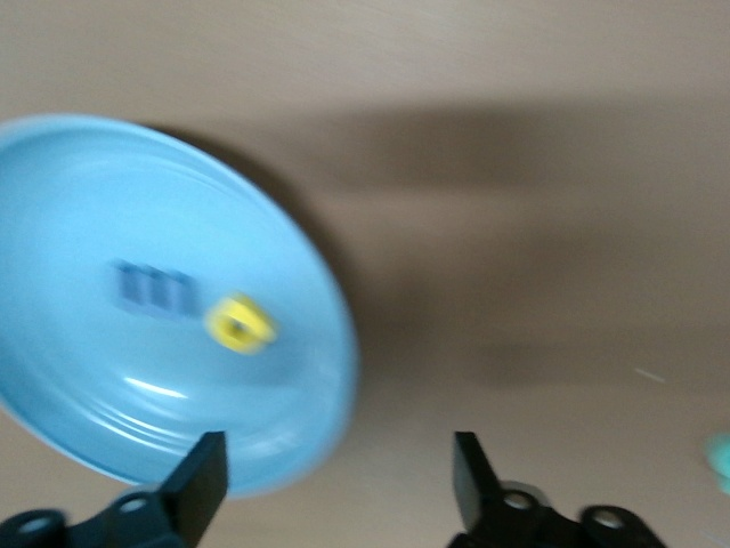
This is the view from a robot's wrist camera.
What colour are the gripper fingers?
The gripper fingers are black.
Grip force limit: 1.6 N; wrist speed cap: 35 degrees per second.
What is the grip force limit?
1.6 N
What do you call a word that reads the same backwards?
A palindrome
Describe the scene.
A round, shallow dish sits on a plain beige surface with two small letter-like pieces in it, one yellow and one a darker blue. Two black gripper fingers reach in from the bottom edge, and a bit of a teal object shows at the right edge. Soft shadows fall across the surface.
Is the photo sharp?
No, it looks blurry, as if the camera was moving.
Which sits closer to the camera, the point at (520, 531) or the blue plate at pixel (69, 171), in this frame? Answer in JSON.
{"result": "point at (520, 531)"}
